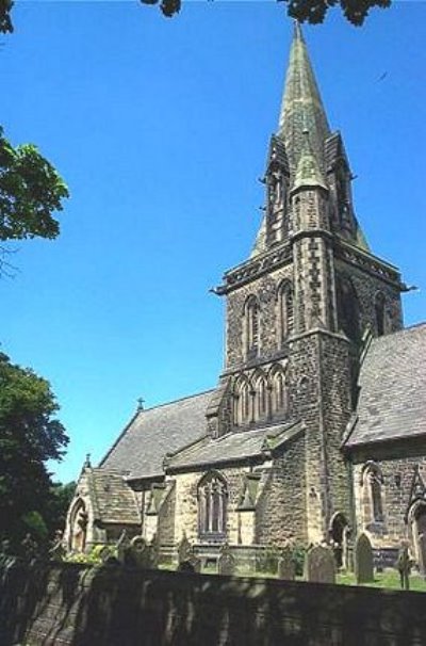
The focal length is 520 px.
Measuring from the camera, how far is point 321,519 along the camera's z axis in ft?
63.2

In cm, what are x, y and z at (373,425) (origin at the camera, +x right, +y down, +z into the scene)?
(621, 398, 2023)

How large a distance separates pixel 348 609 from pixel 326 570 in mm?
5702

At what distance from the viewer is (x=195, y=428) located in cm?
3041

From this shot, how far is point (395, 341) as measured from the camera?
937 inches

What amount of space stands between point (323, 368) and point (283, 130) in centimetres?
1688

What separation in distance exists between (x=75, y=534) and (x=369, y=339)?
18.1 meters

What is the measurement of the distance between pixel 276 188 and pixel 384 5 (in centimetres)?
2511

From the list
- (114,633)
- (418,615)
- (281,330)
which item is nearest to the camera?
(418,615)

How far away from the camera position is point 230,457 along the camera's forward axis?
842 inches

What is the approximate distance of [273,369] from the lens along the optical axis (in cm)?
2428

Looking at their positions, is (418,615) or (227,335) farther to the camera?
(227,335)

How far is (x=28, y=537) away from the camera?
81.9 ft

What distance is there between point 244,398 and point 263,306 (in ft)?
15.4

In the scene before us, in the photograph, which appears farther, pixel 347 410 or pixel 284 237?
pixel 284 237

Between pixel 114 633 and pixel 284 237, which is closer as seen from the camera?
pixel 114 633

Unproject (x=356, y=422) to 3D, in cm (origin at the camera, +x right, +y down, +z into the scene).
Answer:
(584, 406, 2127)

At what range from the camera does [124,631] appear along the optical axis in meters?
7.47

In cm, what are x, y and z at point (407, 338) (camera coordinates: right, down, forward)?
(872, 69, 2342)

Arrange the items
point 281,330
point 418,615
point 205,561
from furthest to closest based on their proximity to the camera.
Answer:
point 281,330 → point 205,561 → point 418,615

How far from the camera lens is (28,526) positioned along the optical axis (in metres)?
29.9

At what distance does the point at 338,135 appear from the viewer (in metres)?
29.4

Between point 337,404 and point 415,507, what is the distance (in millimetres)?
5245
